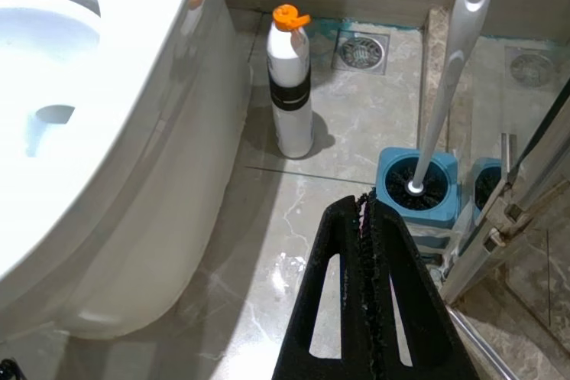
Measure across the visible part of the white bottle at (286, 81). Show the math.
Real span ≈ 5.5 cm
Opposite edges: (269, 81), (309, 81)
Apparent span = 309 - 269 = 40 px
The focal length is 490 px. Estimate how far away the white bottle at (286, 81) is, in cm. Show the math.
Depth = focal length * real span / apparent span = 490 * 5.5 / 40 = 67.4 cm
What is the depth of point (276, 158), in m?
0.806
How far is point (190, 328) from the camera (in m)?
0.687
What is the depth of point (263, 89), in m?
0.870
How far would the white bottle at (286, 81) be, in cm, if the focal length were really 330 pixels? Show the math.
Depth = focal length * real span / apparent span = 330 * 5.5 / 40 = 45.4 cm
